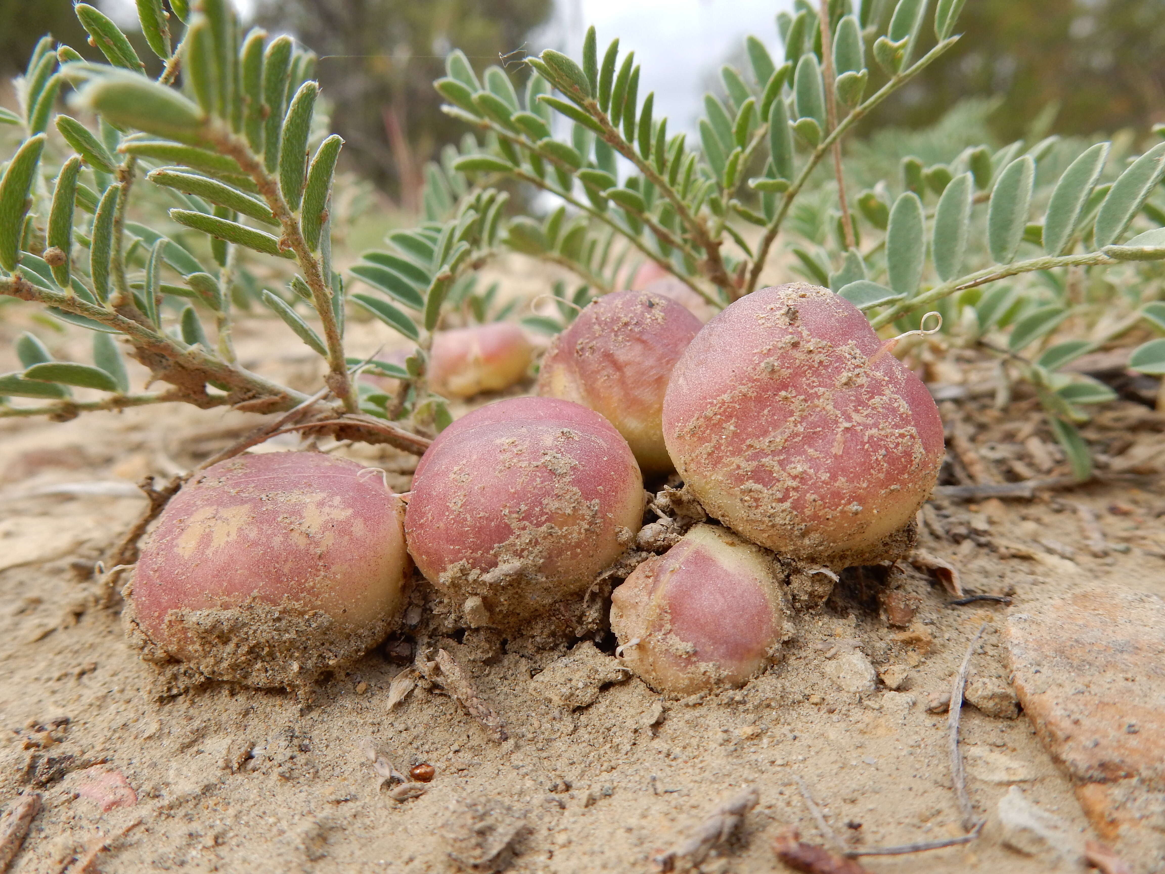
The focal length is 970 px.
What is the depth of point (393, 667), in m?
0.087
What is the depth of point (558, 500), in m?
0.077
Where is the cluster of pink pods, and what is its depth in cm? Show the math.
Location: (572, 499)
Edges: (135, 604), (933, 411)
Apparent size = √((933 − 135)² + (604 − 411)²) = 821 px
True size ≈ 6.7 cm
Distance from the camera = focal length × true size / apparent size = 970 × 6.7 / 821 = 7.9 cm
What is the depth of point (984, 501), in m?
0.107
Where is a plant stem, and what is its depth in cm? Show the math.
Location: (304, 261)
Edges: (230, 133), (355, 410)
Apparent size = √((355 − 230)² + (410 − 133)²) = 304 px
True size ≈ 2.4 cm
Distance from the camera = focal length × true size / apparent size = 970 × 2.4 / 304 = 7.7 cm
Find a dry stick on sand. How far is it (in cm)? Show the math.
Location: (954, 737)
Edges: (964, 830), (985, 622)
Apparent size = √((985 − 964)² + (830 − 622)²) = 209 px
True size ≈ 1.4 cm
Distance from the camera = focal length × true size / apparent size = 970 × 1.4 / 209 = 6.5 cm
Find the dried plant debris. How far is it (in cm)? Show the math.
Location: (462, 691)
Edges: (418, 653), (507, 738)
Apparent size = √((507 − 418)² + (738 − 653)²) = 123 px
True size ≈ 1.0 cm
Distance from the camera = focal length × true size / apparent size = 970 × 1.0 / 123 = 7.9 cm
